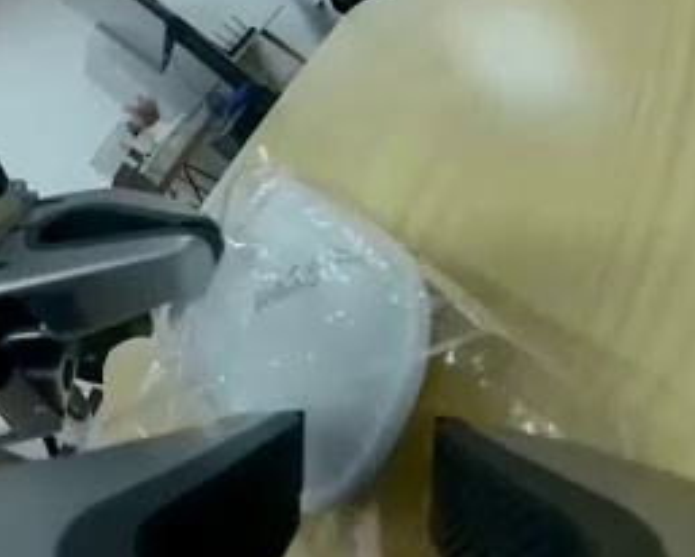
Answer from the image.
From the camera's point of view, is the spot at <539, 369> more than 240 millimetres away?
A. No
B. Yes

A.

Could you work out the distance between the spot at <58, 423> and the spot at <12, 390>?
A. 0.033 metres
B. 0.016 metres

A.

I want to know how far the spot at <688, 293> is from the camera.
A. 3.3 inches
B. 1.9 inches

A.

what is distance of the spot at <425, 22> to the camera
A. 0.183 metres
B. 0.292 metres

B.

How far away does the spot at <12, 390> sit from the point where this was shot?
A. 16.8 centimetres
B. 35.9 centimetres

A.

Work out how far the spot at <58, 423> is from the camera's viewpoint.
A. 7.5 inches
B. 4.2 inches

A.

